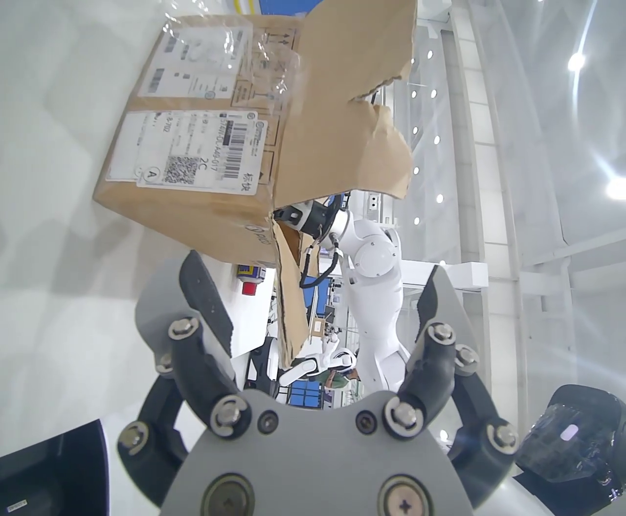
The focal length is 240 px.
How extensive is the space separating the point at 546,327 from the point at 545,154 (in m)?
3.333

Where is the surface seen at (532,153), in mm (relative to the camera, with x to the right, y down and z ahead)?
(4273, -2118, 4418)

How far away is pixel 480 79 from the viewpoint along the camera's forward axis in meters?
5.408

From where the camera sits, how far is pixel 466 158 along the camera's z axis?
18.574 ft

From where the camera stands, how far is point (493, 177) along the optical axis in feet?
17.083

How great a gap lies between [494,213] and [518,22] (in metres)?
4.013

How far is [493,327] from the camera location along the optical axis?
15.420ft

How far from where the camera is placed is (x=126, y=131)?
214mm

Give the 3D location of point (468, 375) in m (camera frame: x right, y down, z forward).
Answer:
(0.050, 0.040, 0.077)

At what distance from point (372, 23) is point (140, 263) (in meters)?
0.329

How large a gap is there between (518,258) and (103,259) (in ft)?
20.829

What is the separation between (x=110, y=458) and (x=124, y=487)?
5.10 inches

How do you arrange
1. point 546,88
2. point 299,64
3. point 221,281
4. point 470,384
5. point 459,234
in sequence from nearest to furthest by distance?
point 470,384, point 299,64, point 221,281, point 546,88, point 459,234

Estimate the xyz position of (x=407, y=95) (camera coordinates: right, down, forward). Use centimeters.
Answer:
(260.7, -489.5, 683.2)

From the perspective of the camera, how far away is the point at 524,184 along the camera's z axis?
4.677 meters

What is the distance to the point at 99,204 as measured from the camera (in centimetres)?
20.6

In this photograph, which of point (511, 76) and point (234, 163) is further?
point (511, 76)

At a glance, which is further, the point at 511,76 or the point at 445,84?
the point at 445,84

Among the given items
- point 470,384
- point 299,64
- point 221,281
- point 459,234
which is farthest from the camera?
point 459,234

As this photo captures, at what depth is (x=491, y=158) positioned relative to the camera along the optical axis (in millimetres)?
5241

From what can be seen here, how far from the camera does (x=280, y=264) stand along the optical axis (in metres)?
0.215

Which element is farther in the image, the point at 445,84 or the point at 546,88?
the point at 445,84

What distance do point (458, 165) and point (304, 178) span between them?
7.099 m
